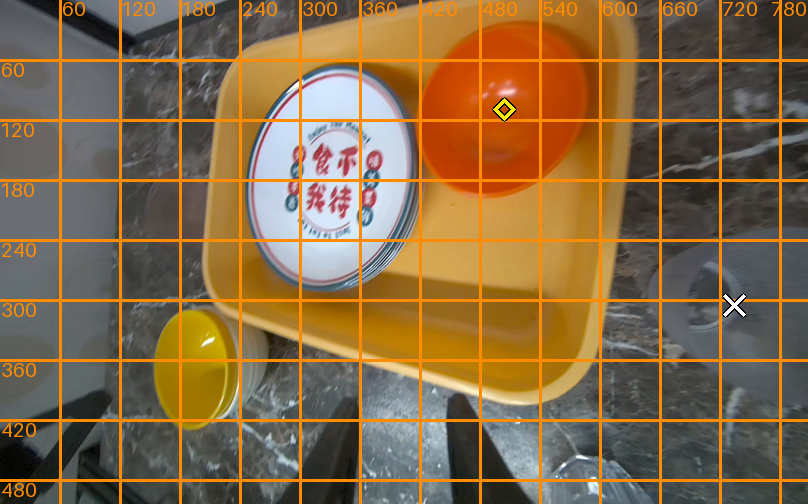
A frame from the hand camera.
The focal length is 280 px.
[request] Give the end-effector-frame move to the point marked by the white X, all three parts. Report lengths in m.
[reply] Right: 0.158 meters, then up: 0.005 meters, then forward: 0.045 meters
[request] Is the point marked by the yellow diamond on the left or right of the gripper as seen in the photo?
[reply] Right
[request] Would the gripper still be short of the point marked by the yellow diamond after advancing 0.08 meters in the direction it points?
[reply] Yes
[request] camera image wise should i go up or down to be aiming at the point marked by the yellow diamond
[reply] Up
